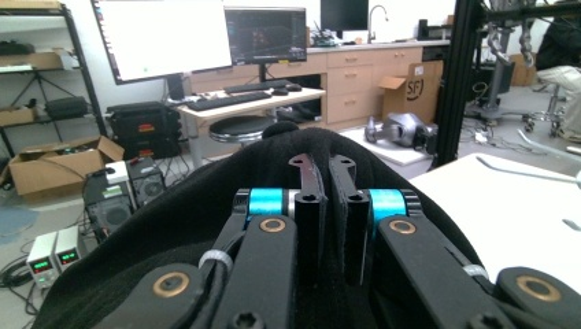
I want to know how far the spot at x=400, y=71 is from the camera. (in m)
3.29

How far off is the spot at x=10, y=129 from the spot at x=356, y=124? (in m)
3.05

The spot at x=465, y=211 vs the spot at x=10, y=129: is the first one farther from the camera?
No

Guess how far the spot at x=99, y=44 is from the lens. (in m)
2.43

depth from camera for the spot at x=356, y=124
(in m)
3.27

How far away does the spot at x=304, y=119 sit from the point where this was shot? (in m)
3.07

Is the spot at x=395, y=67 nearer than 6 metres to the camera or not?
Yes

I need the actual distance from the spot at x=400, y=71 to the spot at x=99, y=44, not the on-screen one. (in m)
2.93

